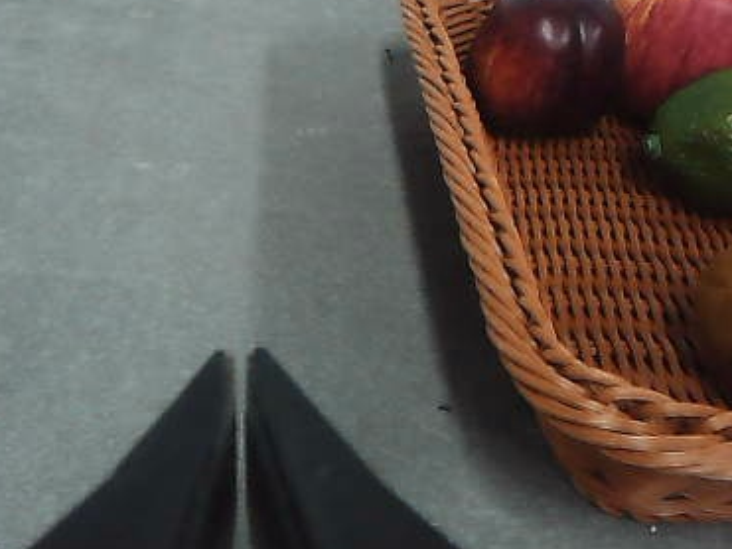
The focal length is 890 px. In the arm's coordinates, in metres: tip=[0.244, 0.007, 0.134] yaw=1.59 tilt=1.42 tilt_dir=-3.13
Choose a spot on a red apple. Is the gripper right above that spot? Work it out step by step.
Red apple: pixel (697, 12)
Where the gripper would land: below the picture
Offset right in the picture ≈ 0.182 m
Offset up in the picture ≈ 0.249 m
Picture right, in the arm's axes = (cos(yaw), sin(yaw)) = (cos(1.59), sin(1.59)) = (-0.019, 1.000)
Picture up, in the arm's axes = (-sin(yaw), cos(yaw)) = (-1.000, -0.019)
Move = offset right × picture right + offset up × picture up = 0.182 × (-0.019, 1.000) + 0.249 × (-1.000, -0.019) = (-0.252, 0.177) m
Goal = tip + move = (0.244, 0.007) + (-0.252, 0.177) = (-0.008, 0.184) m
Length of the move = √((-0.252)² + 0.177²) = 0.308 m
Lined up (within 0.02 m)? 0.308 ≥ 0.02, so no
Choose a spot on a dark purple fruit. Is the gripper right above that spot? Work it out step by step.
Dark purple fruit: pixel (549, 46)
Where the gripper would land: below the picture
Offset right in the picture ≈ 0.124 m
Offset up in the picture ≈ 0.242 m
Picture right, in the arm's axes = (cos(yaw), sin(yaw)) = (cos(1.59), sin(1.59)) = (-0.019, 1.000)
Picture up, in the arm's axes = (-sin(yaw), cos(yaw)) = (-1.000, -0.019)
Move = offset right × picture right + offset up × picture up = 0.124 × (-0.019, 1.000) + 0.242 × (-1.000, -0.019) = (-0.244, 0.119) m
Goal = tip + move = (0.244, 0.007) + (-0.244, 0.119) = (0.000, 0.126) m
Length of the move = √((-0.244)² + 0.119²) = 0.271 m
Lined up (within 0.02 m)? 0.271 ≥ 0.02, so no
